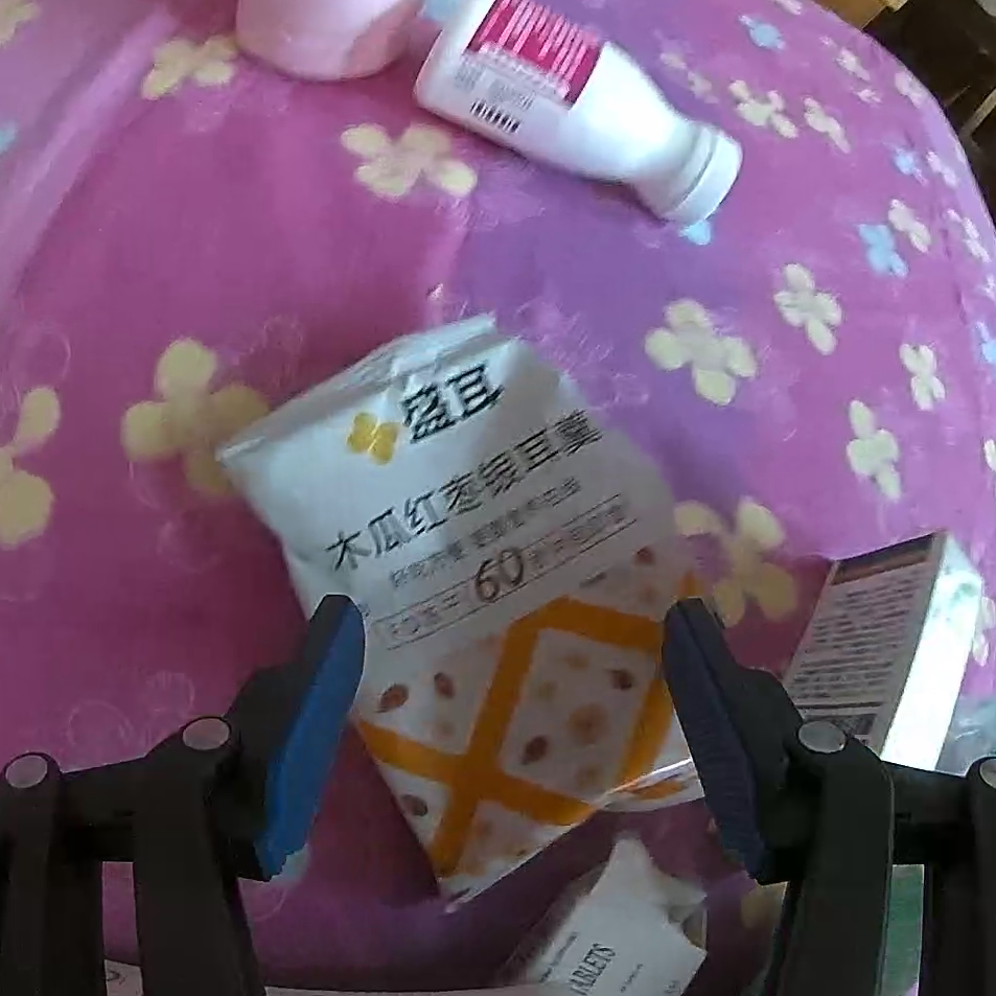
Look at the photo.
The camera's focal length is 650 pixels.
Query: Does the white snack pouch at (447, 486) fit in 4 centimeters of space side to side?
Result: No.
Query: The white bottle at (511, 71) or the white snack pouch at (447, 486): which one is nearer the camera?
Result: The white snack pouch.
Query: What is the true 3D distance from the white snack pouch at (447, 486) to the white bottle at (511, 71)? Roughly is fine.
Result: 13 centimeters.
